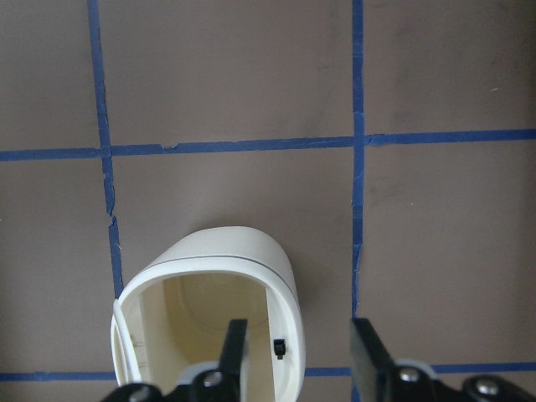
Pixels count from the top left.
The forward distance from the fingertips along the gripper's axis to the small black catch at column 278, row 347 is 9.7 cm.
The left/right displacement of the small black catch at column 278, row 347 relative to the tool tip is 0.7 cm left.
